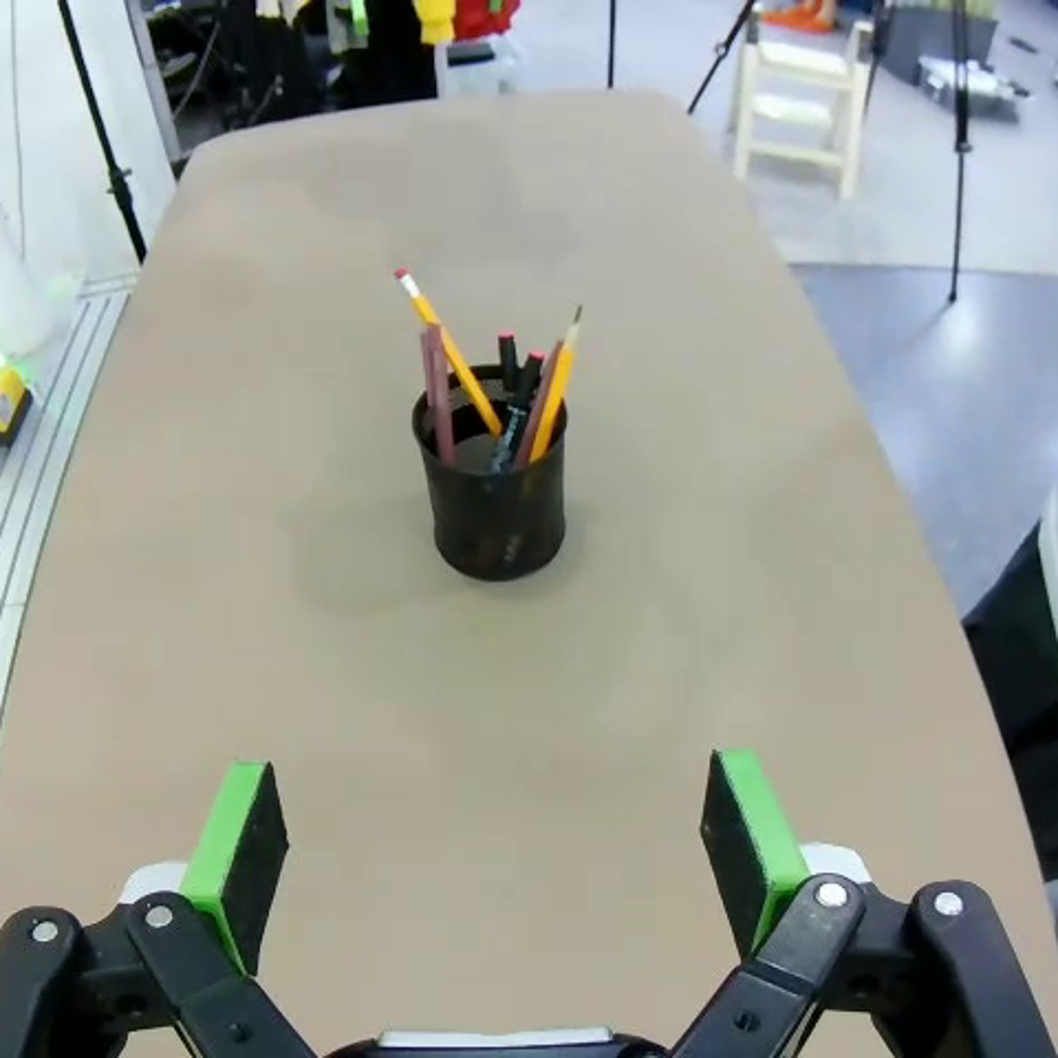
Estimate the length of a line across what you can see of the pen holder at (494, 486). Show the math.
Actual size ~ 7.3 cm
Edges: (426, 479), (560, 479)
Apparent size = 560 - 426 = 134 px
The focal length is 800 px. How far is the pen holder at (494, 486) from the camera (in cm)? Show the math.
Depth = focal length * actual size / apparent size = 800 * 7.3 / 134 = 43.6 cm
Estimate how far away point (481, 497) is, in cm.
41.9
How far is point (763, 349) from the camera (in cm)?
58.5
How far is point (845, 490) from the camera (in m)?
0.500
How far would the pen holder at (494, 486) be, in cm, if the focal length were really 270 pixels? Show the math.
Depth = focal length * actual size / apparent size = 270 * 7.3 / 134 = 14.7 cm
